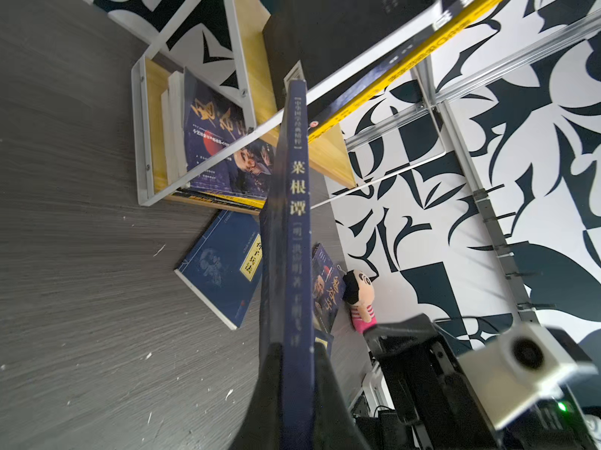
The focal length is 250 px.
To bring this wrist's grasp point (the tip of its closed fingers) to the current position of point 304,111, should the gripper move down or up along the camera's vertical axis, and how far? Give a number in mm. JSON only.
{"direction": "up", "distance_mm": 94}

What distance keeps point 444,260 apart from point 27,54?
0.975m

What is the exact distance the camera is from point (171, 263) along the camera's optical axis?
340 mm

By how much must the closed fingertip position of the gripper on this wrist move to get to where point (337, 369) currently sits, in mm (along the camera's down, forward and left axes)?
(287, 544, -93)

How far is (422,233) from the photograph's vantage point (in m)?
0.853

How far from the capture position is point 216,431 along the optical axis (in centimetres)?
33.2

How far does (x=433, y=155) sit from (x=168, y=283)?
2.817 ft

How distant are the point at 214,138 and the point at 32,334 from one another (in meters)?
0.272

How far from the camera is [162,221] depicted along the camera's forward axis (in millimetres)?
343

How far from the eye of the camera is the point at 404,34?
165 millimetres

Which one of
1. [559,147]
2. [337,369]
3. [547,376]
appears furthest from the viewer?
[559,147]

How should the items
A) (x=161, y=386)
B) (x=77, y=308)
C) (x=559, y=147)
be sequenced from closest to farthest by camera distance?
(x=77, y=308)
(x=161, y=386)
(x=559, y=147)

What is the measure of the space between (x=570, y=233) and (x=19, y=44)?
110.2cm

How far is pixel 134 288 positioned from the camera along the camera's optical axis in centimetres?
29.1

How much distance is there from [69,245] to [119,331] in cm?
9.8

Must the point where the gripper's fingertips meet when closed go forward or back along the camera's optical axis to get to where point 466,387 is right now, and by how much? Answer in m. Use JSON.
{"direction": "forward", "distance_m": 0.116}

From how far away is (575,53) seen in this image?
0.684 m

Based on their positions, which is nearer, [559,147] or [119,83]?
[119,83]

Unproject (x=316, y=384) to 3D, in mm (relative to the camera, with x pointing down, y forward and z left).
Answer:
(43, 74, -4)

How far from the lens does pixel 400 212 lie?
0.894 m

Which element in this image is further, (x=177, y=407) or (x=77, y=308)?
(x=177, y=407)

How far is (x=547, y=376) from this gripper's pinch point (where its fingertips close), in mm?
199

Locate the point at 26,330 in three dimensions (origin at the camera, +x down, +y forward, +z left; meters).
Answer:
(0.084, 0.210, 0.234)

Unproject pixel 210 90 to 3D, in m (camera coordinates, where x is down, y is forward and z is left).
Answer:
(-0.189, 0.366, 0.134)

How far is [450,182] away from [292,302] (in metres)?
0.903

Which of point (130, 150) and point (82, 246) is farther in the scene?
point (130, 150)

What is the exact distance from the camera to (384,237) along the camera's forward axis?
35.92 inches
